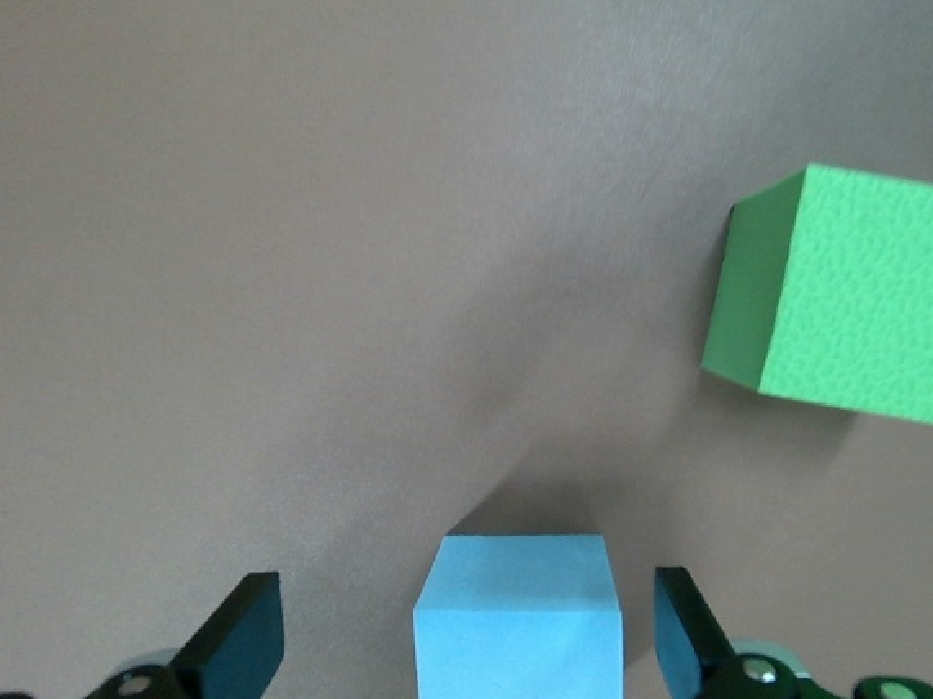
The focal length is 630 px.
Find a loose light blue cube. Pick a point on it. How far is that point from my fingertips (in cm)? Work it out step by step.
Where the fingertips would meet: at (468, 580), depth ~ 16.4 cm
Loose light blue cube: at (513, 636), depth ~ 17.5 cm
Forward = object depth - fingertip depth = 17.5 - 16.4 = 1.1 cm
Right of the fingertips ~ 1.2 cm
Down from the fingertips ~ 2.0 cm
Total distance = sqrt(forward**2 + right**2 + down**2) = sqrt(1.1**2 + 1.2**2 + 2.0**2) = 2.6 cm
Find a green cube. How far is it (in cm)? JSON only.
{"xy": [866, 293], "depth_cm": 16.3}
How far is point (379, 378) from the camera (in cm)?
23.2
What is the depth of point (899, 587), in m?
0.23
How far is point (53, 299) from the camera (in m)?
0.24
